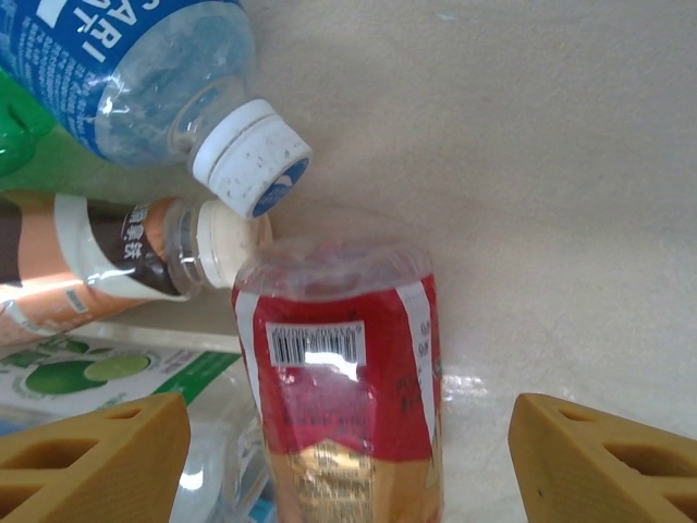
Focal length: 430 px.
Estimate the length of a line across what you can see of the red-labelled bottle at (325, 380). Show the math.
Physical span ≈ 5.4 cm
Endpoints: (250, 381), (441, 379)
Span in the image = √((441 − 250)² + (381 − 379)²) = 191 px
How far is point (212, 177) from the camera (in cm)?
12.1
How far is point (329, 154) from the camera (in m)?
0.16
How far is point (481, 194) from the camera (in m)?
0.15
